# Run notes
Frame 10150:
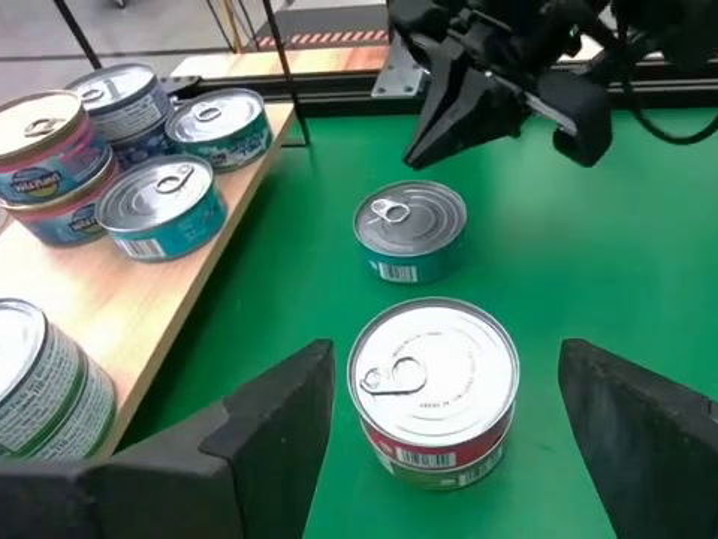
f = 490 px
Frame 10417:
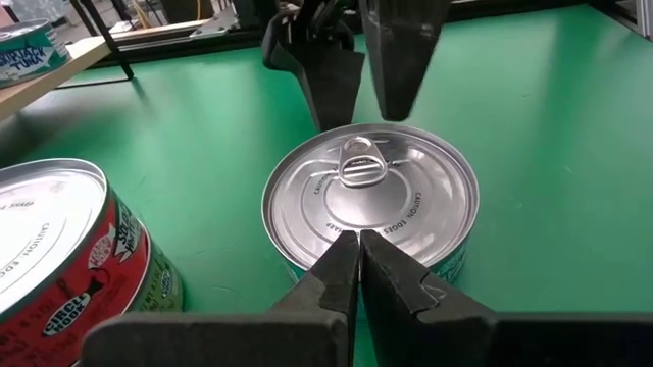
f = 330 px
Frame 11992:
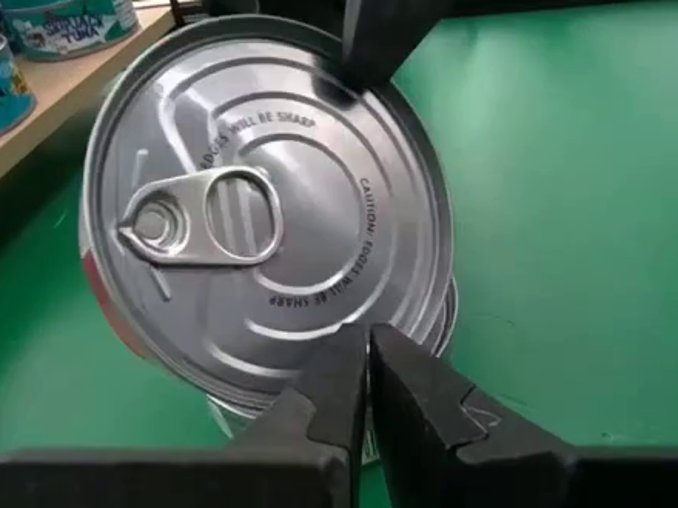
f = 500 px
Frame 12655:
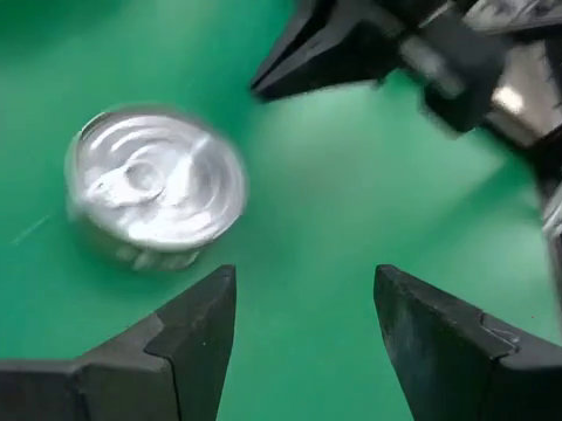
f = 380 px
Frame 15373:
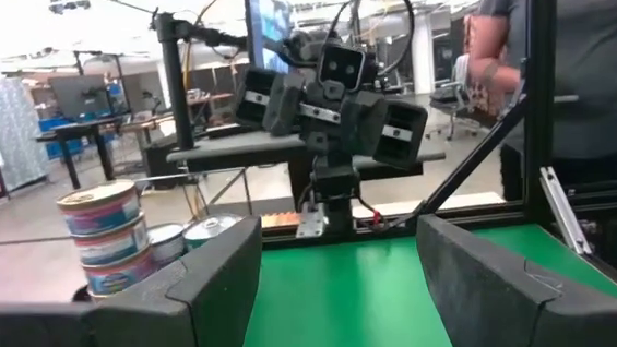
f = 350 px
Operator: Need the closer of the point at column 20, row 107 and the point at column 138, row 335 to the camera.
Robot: point at column 138, row 335
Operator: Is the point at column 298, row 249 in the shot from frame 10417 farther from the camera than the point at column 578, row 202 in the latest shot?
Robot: No
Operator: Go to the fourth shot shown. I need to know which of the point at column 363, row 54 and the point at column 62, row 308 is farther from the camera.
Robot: point at column 363, row 54
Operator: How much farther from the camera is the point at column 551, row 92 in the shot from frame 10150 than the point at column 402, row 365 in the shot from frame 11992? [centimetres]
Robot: 18.8
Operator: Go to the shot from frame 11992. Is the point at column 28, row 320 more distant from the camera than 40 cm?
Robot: No
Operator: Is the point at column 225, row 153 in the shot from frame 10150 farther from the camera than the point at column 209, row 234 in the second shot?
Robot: Yes
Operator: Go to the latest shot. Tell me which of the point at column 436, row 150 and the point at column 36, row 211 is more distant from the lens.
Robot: point at column 36, row 211
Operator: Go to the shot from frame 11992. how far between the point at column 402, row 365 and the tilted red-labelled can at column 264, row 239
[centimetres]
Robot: 4.7
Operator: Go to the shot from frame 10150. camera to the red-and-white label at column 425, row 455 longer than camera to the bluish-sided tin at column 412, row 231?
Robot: No
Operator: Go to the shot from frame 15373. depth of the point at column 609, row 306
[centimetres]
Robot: 5.5
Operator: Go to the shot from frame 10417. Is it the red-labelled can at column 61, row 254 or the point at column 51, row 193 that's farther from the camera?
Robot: point at column 51, row 193
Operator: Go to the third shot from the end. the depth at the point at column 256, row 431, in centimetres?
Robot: 6.1
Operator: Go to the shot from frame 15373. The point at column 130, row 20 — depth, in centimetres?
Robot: 459.3
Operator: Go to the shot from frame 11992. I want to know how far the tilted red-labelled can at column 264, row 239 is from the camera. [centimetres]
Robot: 11.4
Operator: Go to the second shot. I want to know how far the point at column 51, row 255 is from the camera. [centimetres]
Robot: 9.5
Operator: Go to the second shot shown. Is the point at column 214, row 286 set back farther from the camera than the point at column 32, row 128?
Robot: No
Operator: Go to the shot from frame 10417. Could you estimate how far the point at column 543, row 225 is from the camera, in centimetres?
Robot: 14.3
